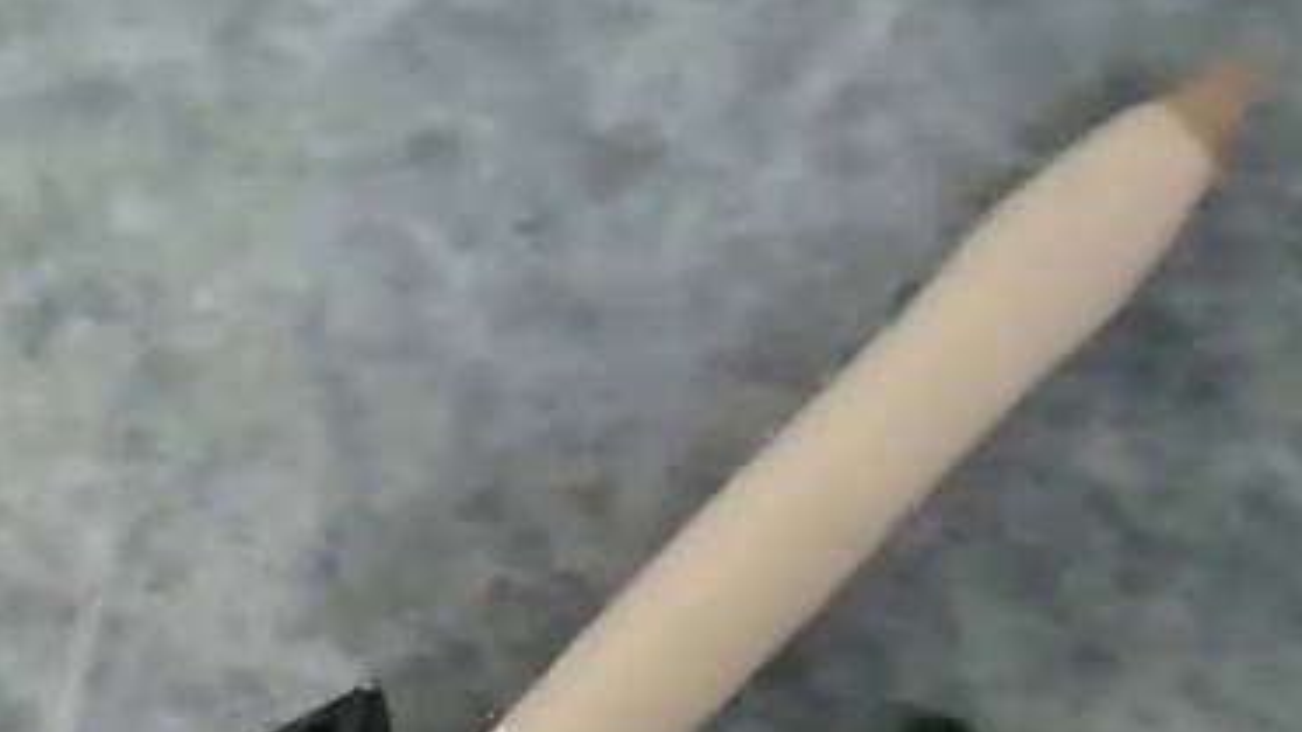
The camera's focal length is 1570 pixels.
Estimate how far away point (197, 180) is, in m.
0.171
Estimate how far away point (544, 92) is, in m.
0.168
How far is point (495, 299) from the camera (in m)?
0.168
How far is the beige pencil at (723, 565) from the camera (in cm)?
14.7
